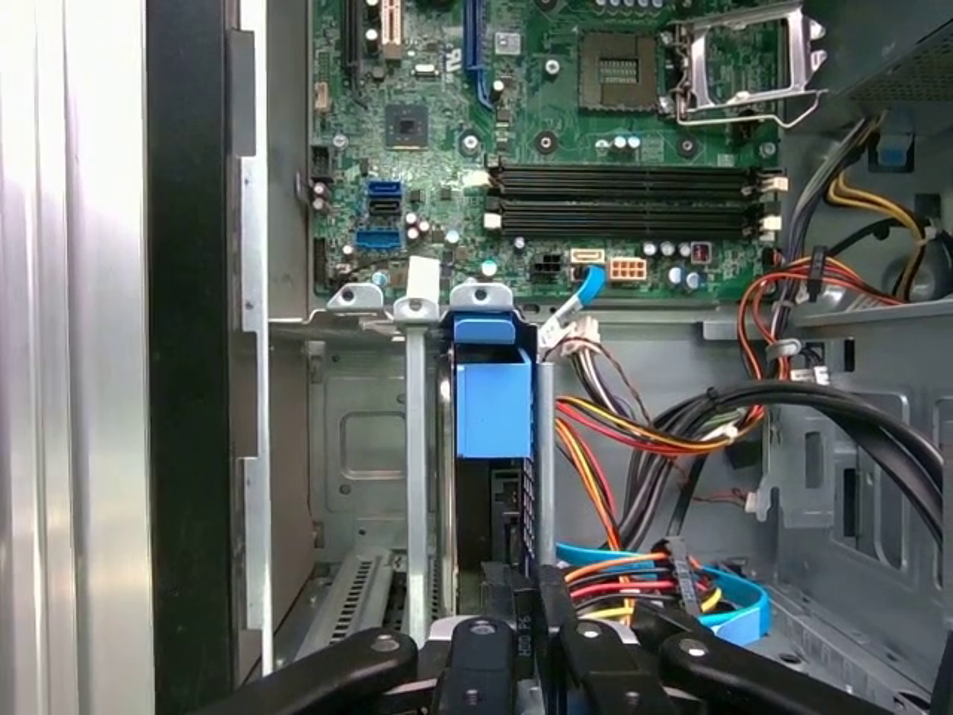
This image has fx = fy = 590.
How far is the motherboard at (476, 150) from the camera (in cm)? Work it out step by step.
Real span ≈ 24.7 cm
Edge pixels: (311, 150), (776, 150)
Span in the image = 776 - 311 = 465 px
Distance from the camera = focal length × real span / span in the image = 590 × 24.7 / 465 = 31.3 cm
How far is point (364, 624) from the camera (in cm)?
22.8
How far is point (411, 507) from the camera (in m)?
0.17
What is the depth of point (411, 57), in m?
0.31
